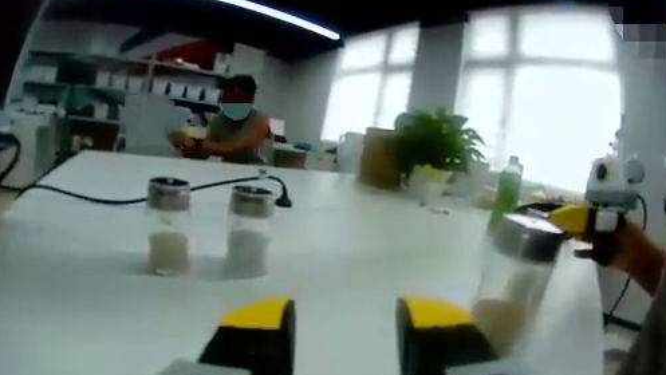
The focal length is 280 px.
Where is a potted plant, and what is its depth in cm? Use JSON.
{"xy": [434, 146], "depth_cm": 105.2}
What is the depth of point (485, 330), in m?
0.18
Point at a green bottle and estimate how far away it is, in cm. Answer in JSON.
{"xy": [511, 174], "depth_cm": 66.4}
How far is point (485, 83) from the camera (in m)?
2.50
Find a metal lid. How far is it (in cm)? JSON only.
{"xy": [523, 237], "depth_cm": 16.9}
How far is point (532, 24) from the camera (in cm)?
204.9
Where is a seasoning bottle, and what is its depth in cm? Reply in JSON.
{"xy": [169, 197], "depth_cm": 22.2}
